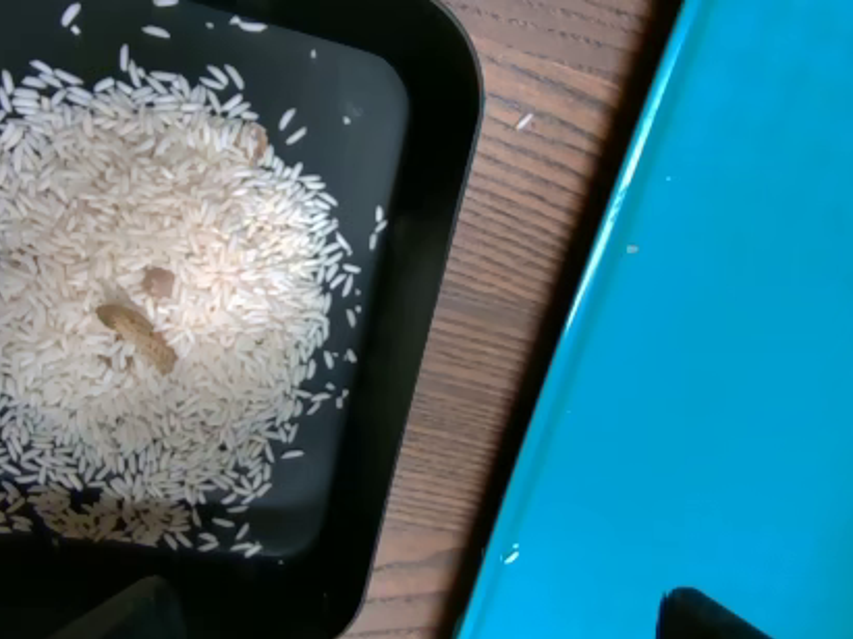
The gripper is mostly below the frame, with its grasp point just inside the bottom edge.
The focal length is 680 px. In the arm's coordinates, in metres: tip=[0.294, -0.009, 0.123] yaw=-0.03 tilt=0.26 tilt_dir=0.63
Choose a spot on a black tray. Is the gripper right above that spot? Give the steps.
Black tray: pixel (376, 415)
Where the gripper would land: (335, 362)
Offset right in the image ≈ 0.011 m
Offset up in the image ≈ -0.014 m
Image right, in the arm's axes = (cos(yaw), sin(yaw)) = (cos(-0.03), sin(-0.03)) = (1.000, -0.030)
Image up, in the arm's axes = (-sin(yaw), cos(yaw)) = (0.030, 1.000)
Move = offset right × image right + offset up × image up = 0.011 × (1.000, -0.030) + (-0.014) × (0.030, 1.000) = (0.011, -0.014) m
Goal = tip + move = (0.294, -0.009) + (0.011, -0.014) = (0.305, -0.023) m
Length of the move = √(0.011² + (-0.014)²) = 0.018 m
Lined up (within 0.02 m)? 0.018 < 0.02, so yes
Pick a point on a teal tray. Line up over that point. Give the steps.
Teal tray: pixel (752, 312)
Where the gripper would land: (335, 362)
Offset right in the image ≈ 0.153 m
Offset up in the image ≈ 0.012 m
Image right, in the arm's axes = (cos(yaw), sin(yaw)) = (cos(-0.03), sin(-0.03)) = (1.000, -0.030)
Image up, in the arm's axes = (-sin(yaw), cos(yaw)) = (0.030, 1.000)
Move = offset right × image right + offset up × image up = 0.153 × (1.000, -0.030) + 0.012 × (0.030, 1.000) = (0.153, 0.007) m
Goal = tip + move = (0.294, -0.009) + (0.153, 0.007) = (0.447, -0.002) m
Length of the move = √(0.153² + 0.007²) = 0.153 m
Lined up before moving (within 0.02 m)? 0.153 ≥ 0.02, so no
